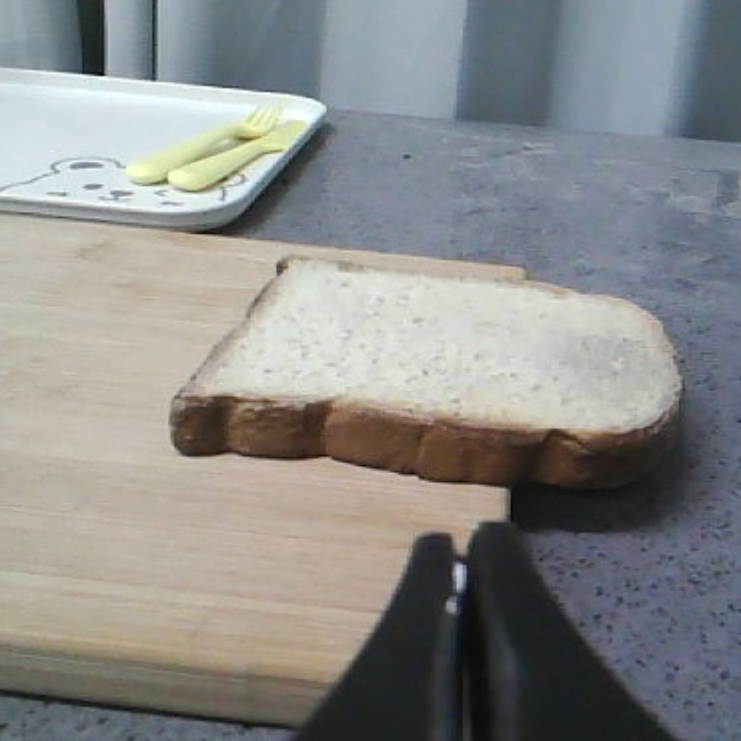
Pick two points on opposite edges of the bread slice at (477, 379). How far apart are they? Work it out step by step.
Real size ≈ 13.4 cm
Edges: (211, 353), (677, 399)
Apparent size = √((677 − 211)² + (399 − 353)²) = 468 px
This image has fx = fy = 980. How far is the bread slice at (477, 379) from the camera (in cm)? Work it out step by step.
Depth = focal length × real size / apparent size = 980 × 13.4 / 468 = 28.1 cm
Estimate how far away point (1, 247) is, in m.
0.391
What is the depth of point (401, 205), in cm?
53.6
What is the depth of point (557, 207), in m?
0.553
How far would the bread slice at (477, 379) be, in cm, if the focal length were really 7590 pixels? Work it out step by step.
Depth = focal length × real size / apparent size = 7590 × 13.4 / 468 = 217.3 cm
